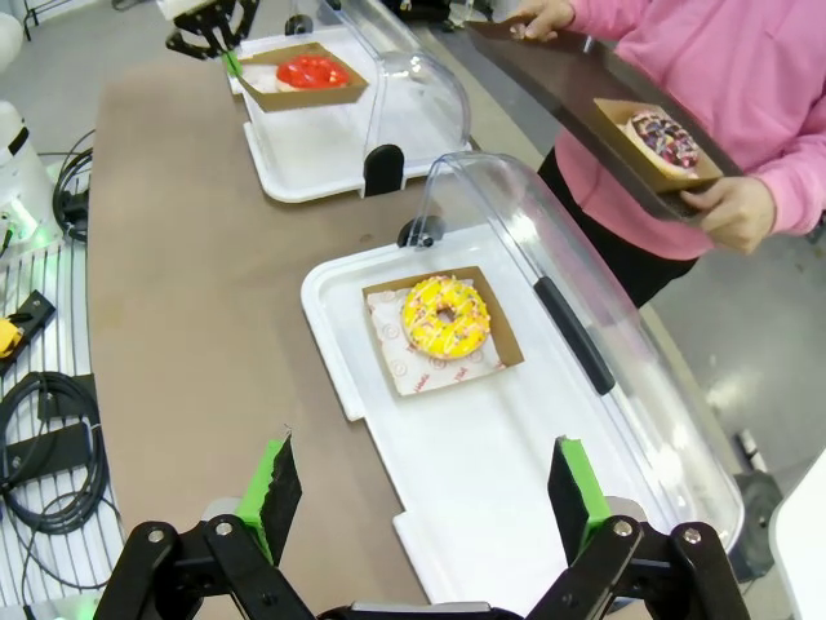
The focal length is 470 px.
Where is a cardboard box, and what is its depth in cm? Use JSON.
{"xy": [274, 102], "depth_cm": 48.6}
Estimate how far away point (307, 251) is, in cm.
55.1
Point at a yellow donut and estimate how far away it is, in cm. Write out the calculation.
Pixel: (454, 339)
Edges: (407, 299), (484, 338)
Span in the image = √((484 - 407)² + (338 - 299)²) = 86 px
True span ≈ 9.2 cm
Distance = focal length · true span / span in the image = 470 · 9.2 / 86 = 50.3 cm
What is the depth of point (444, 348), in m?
0.479
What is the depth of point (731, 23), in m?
0.391
